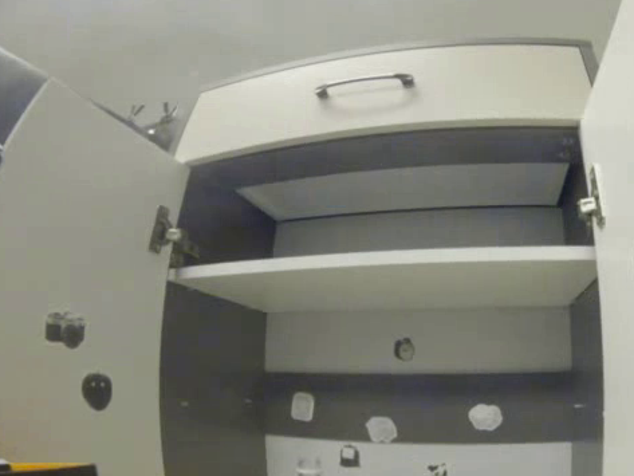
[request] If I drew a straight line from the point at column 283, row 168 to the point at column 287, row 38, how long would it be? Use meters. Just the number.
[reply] 1.479
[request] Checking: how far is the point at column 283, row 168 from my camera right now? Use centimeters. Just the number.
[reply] 55.3
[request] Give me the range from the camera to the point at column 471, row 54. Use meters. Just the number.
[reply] 0.473
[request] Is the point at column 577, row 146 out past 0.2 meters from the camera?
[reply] Yes
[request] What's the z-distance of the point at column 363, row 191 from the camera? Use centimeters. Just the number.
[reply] 62.8
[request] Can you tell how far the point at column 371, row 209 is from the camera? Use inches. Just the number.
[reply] 27.7
